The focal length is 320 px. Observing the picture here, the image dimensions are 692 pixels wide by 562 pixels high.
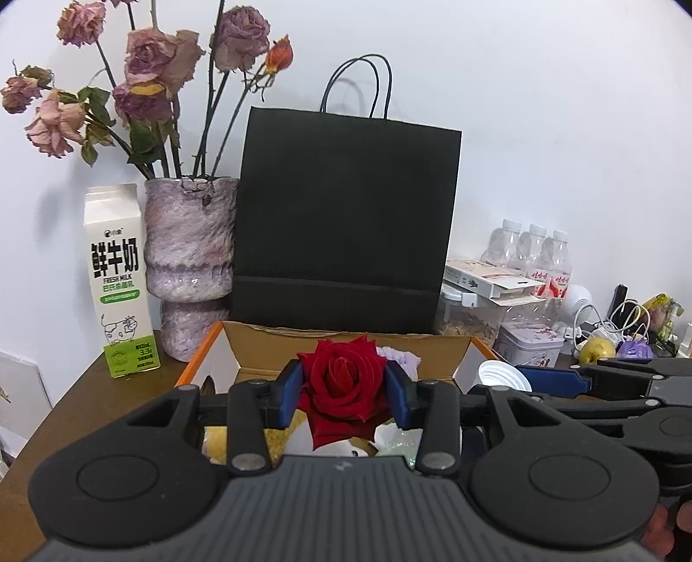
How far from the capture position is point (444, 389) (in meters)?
0.100

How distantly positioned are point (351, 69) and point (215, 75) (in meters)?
0.216

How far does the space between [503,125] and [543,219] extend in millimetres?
187

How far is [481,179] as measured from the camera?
0.473m

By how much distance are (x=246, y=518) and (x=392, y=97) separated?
0.506 m

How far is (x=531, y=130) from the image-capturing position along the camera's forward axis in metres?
0.450

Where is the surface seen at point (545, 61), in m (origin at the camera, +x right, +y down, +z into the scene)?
(0.379, -0.428, 0.404)

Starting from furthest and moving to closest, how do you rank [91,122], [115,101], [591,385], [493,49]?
1. [493,49]
2. [91,122]
3. [115,101]
4. [591,385]

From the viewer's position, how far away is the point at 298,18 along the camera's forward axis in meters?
0.361

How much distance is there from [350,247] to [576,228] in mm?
485

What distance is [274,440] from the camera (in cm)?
23.6

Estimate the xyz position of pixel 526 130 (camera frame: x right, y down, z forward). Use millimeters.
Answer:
(318, -276, 449)

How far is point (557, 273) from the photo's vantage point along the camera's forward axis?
1.603 feet

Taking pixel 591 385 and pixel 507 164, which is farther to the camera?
pixel 507 164

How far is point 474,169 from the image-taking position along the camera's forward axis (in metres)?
0.467

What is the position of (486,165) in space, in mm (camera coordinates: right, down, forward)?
(233, -201, 466)

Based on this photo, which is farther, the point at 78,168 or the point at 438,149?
the point at 78,168

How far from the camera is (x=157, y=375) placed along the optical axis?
0.352 metres

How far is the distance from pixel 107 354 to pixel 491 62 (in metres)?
0.719

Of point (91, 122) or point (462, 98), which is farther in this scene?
point (462, 98)

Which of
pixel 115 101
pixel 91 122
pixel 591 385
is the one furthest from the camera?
pixel 91 122

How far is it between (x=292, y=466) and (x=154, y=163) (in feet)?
1.402

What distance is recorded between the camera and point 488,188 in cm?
47.9
